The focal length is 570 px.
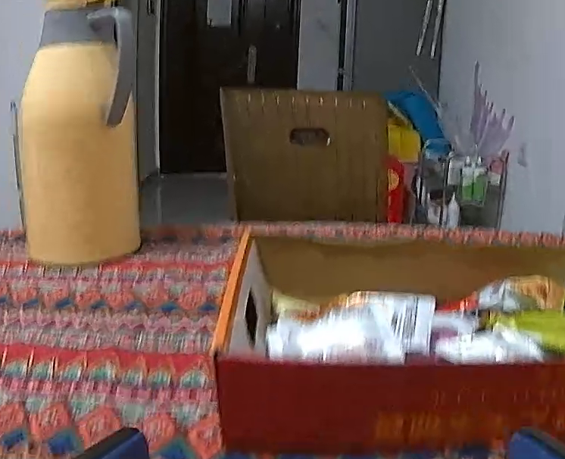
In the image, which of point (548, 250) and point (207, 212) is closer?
point (548, 250)

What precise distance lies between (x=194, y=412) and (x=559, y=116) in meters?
1.715

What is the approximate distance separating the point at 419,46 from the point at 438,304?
110.71 inches

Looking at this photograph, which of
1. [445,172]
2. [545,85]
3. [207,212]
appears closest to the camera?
[545,85]

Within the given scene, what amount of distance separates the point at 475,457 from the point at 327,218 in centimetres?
100.6

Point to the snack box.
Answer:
(459, 407)

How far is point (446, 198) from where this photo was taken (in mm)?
2154

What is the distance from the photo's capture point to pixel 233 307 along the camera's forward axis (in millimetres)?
349

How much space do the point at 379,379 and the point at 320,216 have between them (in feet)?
3.309

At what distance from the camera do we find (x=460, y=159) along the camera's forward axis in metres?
2.059

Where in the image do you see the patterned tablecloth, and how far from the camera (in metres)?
[51,362], 0.407 metres

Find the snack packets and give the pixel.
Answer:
(453, 325)

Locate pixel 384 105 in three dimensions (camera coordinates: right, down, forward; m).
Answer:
(0.239, -0.299, 1.321)

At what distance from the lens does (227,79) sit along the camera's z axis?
4834mm

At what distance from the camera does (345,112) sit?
1306 millimetres

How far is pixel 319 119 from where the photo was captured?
1290 mm

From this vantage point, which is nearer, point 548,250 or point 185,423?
point 185,423

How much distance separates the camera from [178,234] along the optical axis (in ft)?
2.400

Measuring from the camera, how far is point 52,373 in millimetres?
392

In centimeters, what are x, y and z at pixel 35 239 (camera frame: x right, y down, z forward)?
(-28.7, 0.6, 61.6)

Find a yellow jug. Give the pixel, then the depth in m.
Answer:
[78, 136], 0.579 m
